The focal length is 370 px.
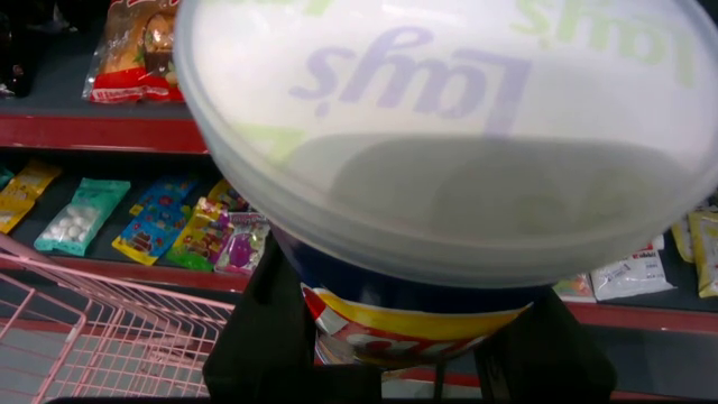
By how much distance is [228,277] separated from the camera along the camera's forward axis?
0.740 m

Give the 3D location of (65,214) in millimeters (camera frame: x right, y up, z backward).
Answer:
(-654, -14, -818)

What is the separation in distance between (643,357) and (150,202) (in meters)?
1.245

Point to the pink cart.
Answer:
[67,326]

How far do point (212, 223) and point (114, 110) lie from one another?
394 millimetres

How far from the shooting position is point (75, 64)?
1.681 ft

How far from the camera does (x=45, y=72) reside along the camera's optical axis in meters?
0.508

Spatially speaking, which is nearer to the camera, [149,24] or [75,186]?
[149,24]

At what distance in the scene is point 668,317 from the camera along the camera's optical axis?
66.5 centimetres

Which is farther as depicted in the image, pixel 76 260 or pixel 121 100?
pixel 76 260

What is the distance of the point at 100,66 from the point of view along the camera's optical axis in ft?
1.456

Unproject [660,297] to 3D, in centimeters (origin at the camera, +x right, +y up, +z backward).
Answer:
(55.5, -16.4, -66.9)

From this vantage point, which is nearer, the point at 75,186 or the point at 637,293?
the point at 637,293

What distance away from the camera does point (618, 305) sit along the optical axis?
664mm

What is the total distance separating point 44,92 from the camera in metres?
0.479

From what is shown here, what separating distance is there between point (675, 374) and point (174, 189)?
1.296 meters

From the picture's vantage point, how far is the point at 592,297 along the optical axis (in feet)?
2.177

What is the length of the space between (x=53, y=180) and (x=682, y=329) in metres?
1.413
